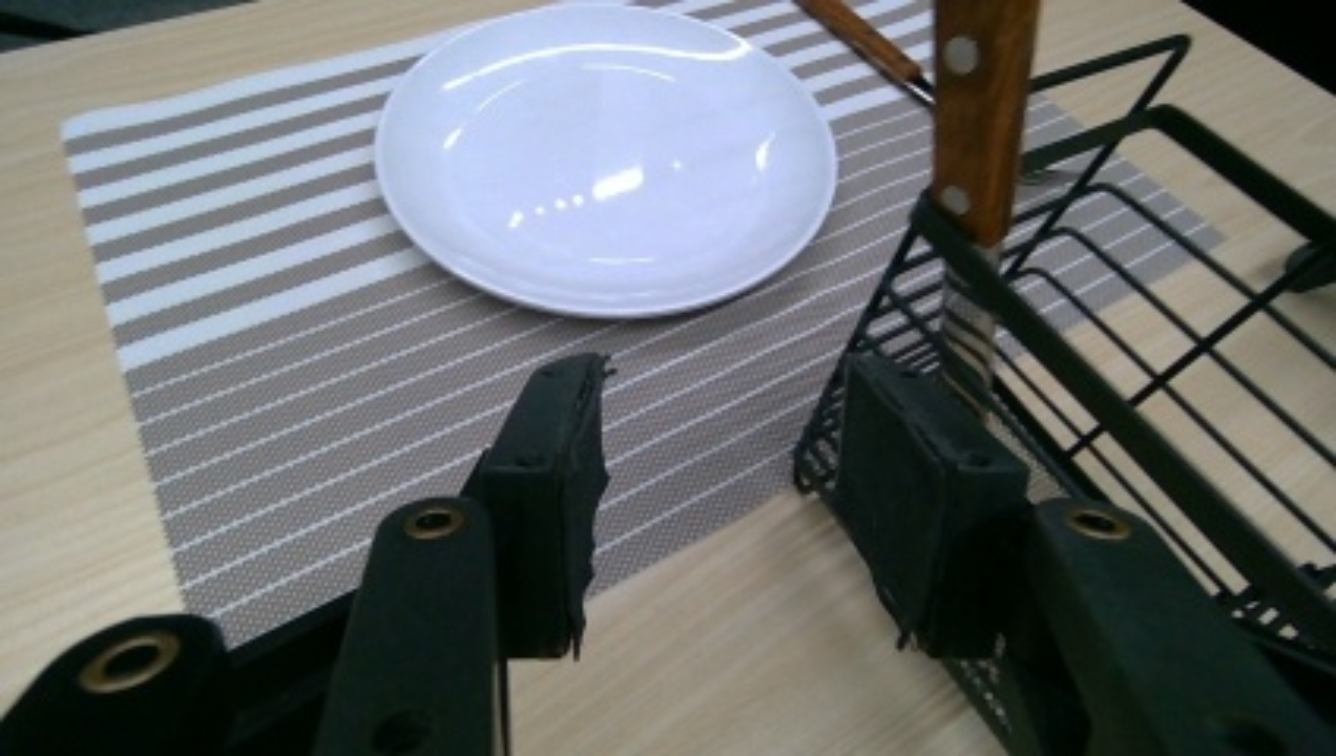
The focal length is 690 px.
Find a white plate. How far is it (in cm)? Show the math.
Pixel: (606, 146)
Edges: (376, 162), (833, 162)
Size in pixels = 833 - 376 = 457 px
Physical size: about 19.6 cm
Distance = focal length * physical size / size in pixels = 690 * 19.6 / 457 = 29.6 cm
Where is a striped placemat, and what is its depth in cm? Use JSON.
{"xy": [326, 366], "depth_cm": 25.0}
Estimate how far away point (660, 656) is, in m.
0.208
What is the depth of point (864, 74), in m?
0.369
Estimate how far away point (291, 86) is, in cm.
32.9
